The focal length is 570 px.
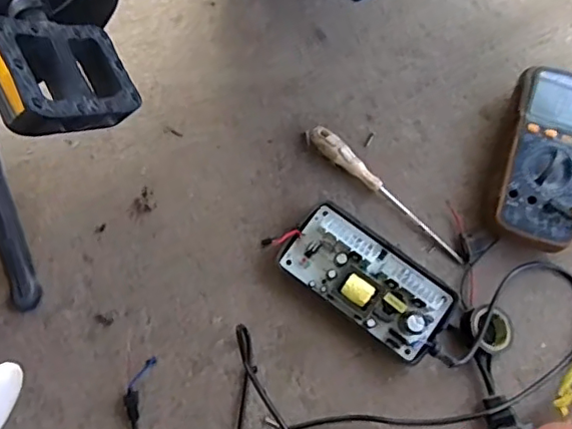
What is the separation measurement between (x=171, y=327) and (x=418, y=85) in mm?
378

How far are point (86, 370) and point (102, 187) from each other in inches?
7.40

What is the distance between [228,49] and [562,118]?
36.4cm

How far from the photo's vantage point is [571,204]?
0.576 meters

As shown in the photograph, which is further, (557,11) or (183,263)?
(557,11)

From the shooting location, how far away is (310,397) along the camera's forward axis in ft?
1.836

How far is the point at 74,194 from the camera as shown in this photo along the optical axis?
1.963 feet

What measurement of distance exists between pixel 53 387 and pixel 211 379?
0.155m

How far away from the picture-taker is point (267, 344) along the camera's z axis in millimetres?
565

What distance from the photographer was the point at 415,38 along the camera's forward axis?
66.3 centimetres

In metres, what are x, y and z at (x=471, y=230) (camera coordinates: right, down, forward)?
(0.194, 0.016, 0.613)

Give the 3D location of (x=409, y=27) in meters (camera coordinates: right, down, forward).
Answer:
(0.141, -0.214, 0.664)

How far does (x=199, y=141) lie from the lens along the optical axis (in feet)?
2.024

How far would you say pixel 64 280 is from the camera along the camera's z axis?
0.577 meters

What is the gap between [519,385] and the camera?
0.575 m

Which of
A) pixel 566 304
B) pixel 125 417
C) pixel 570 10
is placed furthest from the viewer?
pixel 570 10

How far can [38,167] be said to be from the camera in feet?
1.971

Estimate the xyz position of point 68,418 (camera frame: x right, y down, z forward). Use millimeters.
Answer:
(-210, 197, 542)

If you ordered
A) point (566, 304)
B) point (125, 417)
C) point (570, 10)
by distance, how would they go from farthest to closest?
point (570, 10)
point (566, 304)
point (125, 417)

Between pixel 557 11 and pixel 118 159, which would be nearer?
pixel 118 159

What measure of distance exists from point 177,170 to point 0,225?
18.3 centimetres

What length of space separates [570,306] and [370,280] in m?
0.211

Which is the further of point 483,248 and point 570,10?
point 570,10
